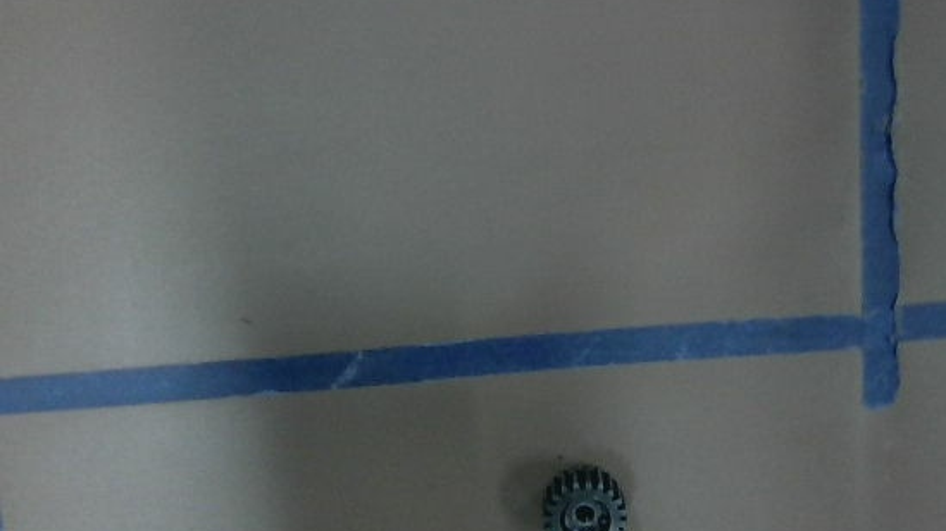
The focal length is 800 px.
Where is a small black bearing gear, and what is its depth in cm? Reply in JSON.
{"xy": [583, 499], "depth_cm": 19.3}
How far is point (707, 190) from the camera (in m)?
0.183
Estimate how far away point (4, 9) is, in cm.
17.4
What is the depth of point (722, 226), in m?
0.184
